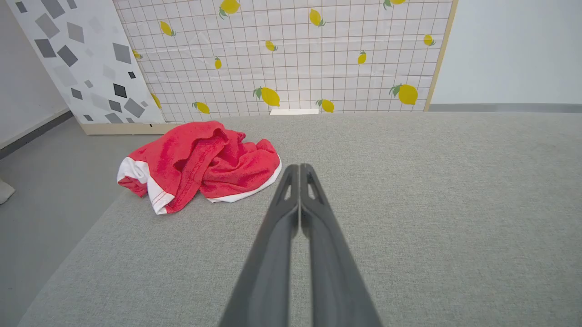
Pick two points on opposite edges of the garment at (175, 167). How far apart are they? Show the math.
Actual size: about 23.5 cm
Opposite edges: (116, 178), (275, 151)
Size in pixels = sqrt((275 - 116)^2 + (178 - 151)^2) = 161 px
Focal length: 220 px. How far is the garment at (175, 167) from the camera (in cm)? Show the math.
Distance from the camera = focal length * actual size / size in pixels = 220 * 23.5 / 161 = 32.1 cm
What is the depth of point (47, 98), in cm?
137.8
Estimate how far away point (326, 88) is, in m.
0.947
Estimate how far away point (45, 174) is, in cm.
103.2
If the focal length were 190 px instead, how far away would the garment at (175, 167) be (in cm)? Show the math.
Distance from the camera = focal length * actual size / size in pixels = 190 * 23.5 / 161 = 27.7 cm
